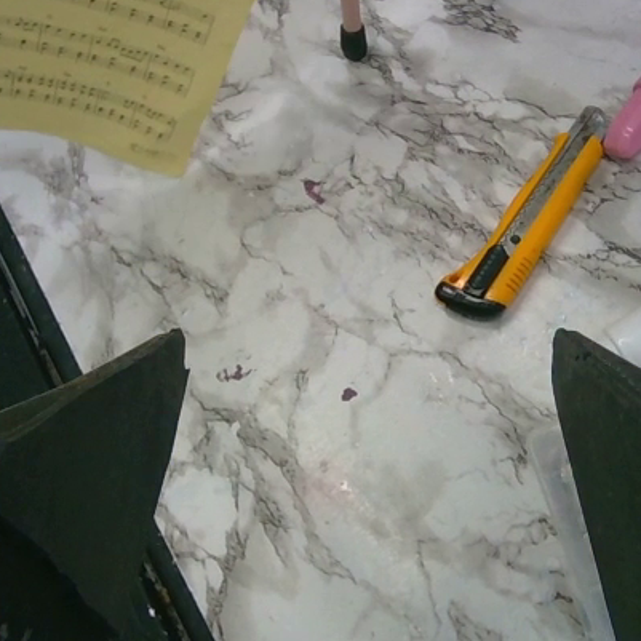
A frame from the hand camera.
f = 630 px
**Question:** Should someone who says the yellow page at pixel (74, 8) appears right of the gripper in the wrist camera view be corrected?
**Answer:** Yes

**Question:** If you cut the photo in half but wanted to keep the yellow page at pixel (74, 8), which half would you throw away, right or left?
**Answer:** Right

